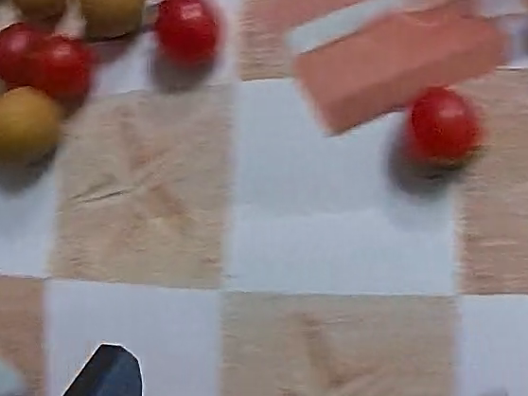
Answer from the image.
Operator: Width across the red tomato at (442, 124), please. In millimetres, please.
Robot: 19
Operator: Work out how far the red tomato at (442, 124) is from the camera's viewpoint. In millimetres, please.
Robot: 144
